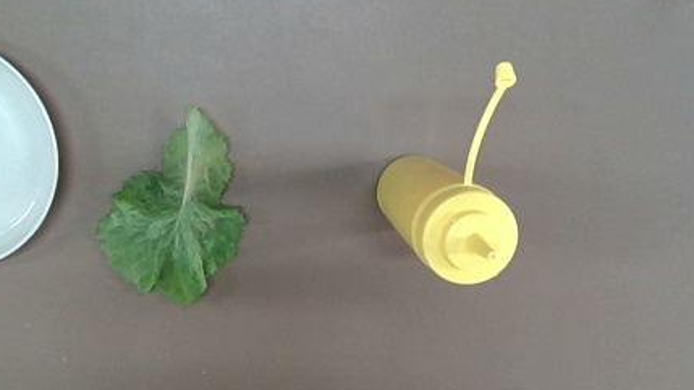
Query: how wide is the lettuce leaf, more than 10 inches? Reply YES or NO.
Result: NO
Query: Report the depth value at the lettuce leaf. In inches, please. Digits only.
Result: 21.4
